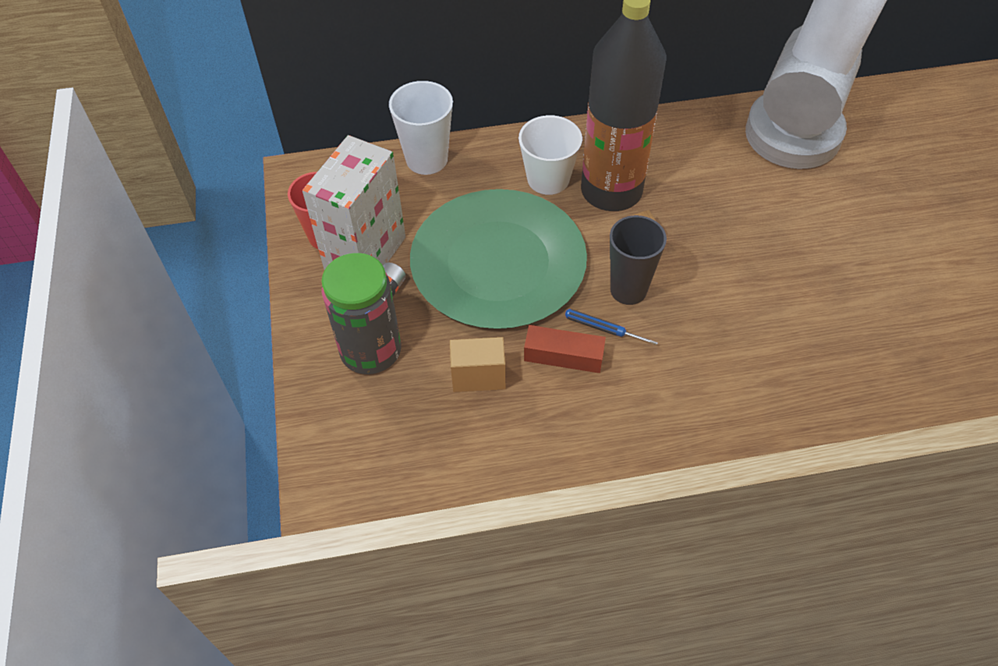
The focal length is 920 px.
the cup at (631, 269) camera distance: 111 cm
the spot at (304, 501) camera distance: 104 cm
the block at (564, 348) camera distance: 111 cm
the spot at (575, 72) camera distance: 167 cm
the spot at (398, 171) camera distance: 132 cm
